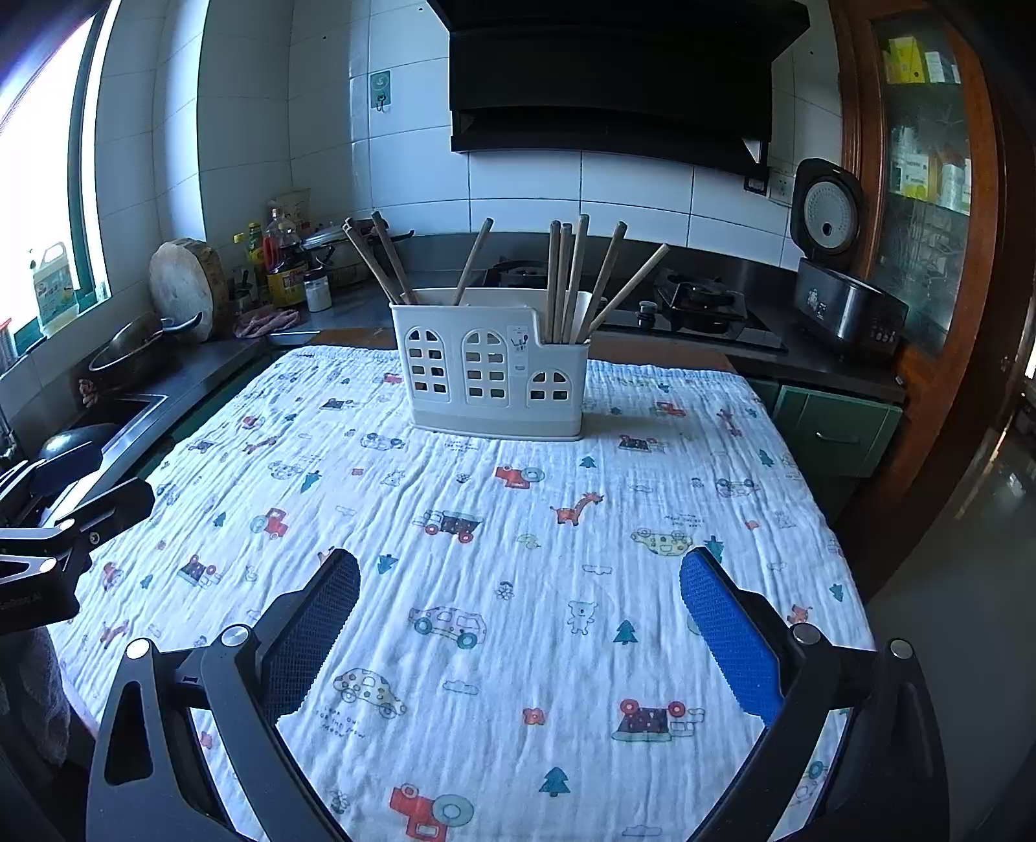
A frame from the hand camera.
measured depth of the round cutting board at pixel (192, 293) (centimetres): 69
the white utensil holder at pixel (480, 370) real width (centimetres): 18
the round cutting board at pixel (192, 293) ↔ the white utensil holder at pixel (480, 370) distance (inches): 34
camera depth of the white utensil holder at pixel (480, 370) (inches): 15
